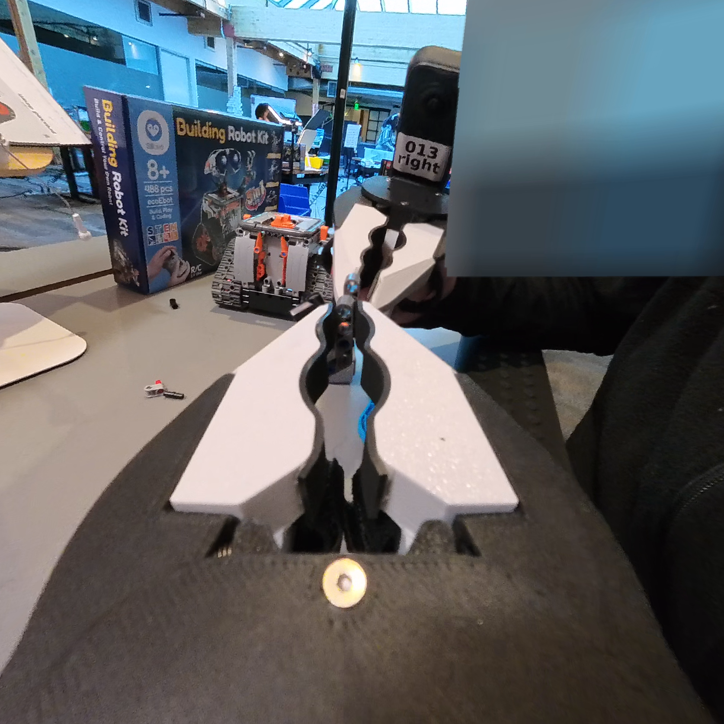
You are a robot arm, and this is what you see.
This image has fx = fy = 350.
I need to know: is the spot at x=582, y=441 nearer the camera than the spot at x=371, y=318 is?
No.
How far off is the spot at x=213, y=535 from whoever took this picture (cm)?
6.0 centimetres.
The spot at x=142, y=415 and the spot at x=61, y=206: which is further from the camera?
The spot at x=61, y=206.
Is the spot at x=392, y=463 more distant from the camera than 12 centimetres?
No.
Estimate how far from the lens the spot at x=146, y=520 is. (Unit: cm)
6.1 centimetres.
